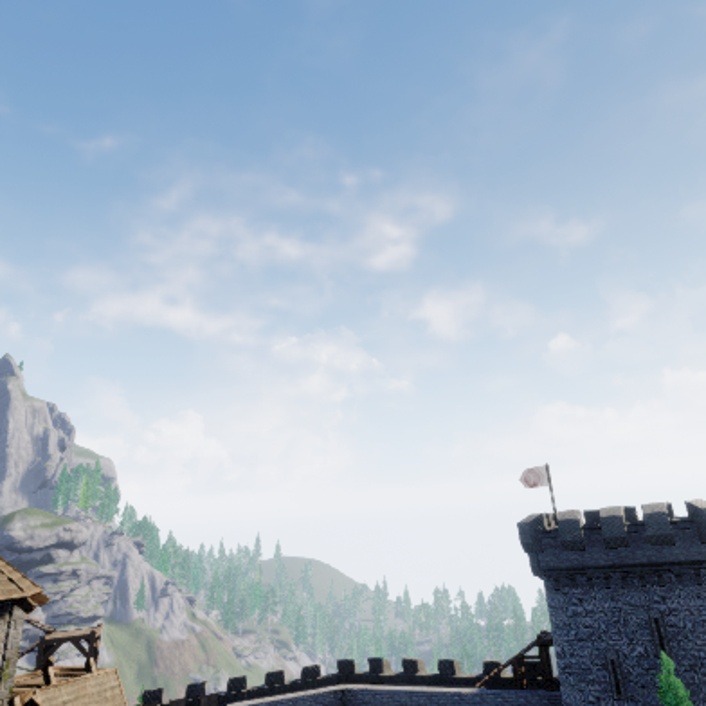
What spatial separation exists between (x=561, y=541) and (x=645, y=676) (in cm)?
791

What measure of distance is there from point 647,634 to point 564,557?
18.8 ft

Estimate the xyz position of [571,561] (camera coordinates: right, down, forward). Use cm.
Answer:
(1376, 1260, 3652)

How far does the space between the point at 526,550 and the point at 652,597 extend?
747 centimetres

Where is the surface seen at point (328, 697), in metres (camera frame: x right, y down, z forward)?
(-1.30, 24.56, 45.70)

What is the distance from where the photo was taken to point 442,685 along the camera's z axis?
46382mm

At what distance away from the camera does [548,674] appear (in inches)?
1626

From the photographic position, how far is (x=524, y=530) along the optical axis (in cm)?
3807

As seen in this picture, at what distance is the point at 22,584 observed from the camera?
19773 mm

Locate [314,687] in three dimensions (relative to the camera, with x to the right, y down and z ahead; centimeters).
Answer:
(-255, 2577, 4951)

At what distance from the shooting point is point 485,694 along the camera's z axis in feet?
134

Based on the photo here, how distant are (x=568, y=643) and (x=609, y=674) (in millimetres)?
2562

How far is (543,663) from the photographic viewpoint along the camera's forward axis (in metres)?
40.4

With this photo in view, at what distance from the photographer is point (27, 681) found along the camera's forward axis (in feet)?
73.3

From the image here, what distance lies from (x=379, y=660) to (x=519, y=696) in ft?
43.0

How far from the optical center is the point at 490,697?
40.8 m

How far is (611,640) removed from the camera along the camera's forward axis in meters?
35.1

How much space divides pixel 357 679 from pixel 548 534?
22.2 meters
